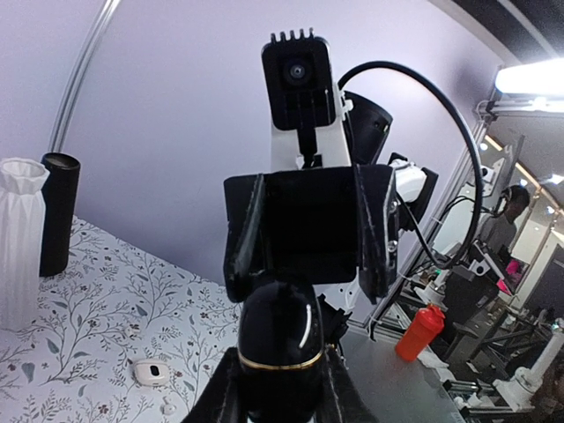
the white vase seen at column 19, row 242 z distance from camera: 10.5 in.
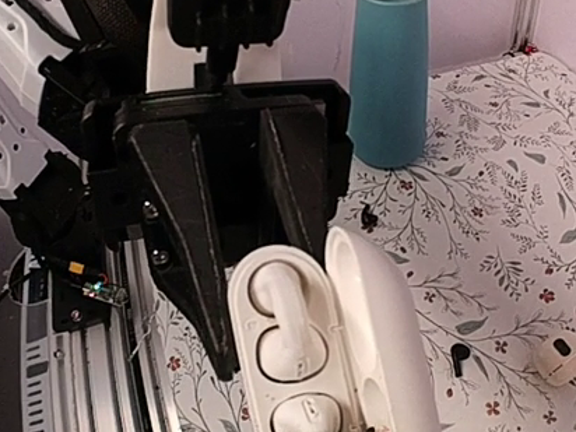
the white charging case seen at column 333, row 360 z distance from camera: 4.0 in.
